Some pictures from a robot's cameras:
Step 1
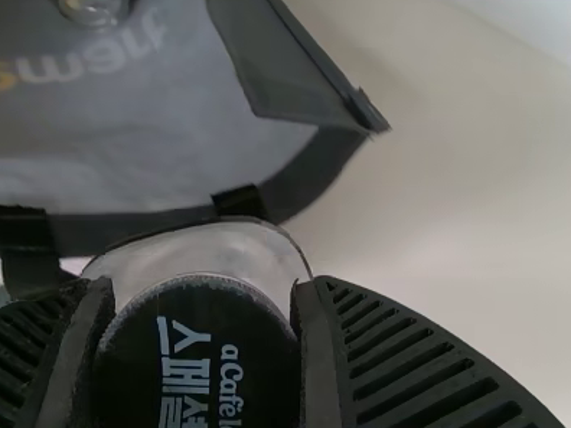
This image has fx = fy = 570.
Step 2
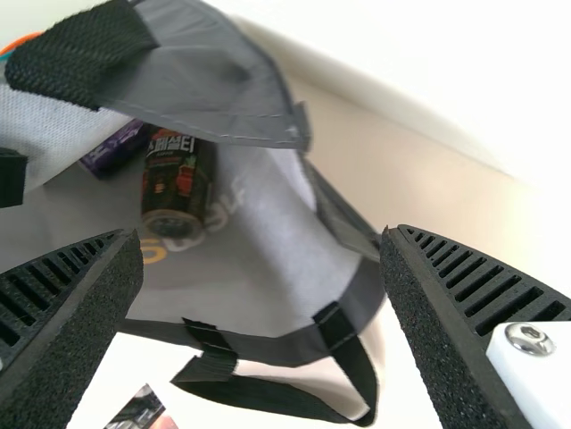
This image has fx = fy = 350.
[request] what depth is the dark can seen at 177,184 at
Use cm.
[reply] 35.3 centimetres
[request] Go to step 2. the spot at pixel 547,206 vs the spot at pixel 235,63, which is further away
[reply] the spot at pixel 547,206
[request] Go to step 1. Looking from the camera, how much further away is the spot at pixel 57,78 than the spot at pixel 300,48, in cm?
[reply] 11.2 centimetres
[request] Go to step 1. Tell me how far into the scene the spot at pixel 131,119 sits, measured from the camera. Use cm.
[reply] 38.3 centimetres
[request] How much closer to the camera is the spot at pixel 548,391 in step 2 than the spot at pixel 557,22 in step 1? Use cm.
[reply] 35.2 centimetres
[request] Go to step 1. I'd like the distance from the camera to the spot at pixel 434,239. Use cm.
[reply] 39.0 centimetres
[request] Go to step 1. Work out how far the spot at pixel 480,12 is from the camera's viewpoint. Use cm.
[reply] 44.2 centimetres
